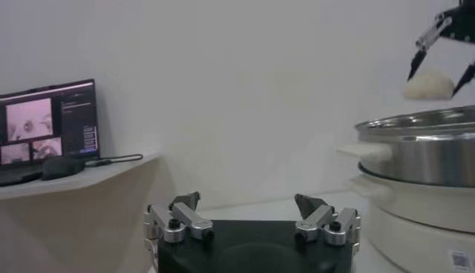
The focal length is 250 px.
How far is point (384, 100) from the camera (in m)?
0.695
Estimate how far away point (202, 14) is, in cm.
73.2
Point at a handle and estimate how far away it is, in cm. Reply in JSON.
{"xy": [373, 152], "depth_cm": 34.0}
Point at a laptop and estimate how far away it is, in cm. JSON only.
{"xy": [48, 115], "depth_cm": 76.3}
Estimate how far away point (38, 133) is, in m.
0.761
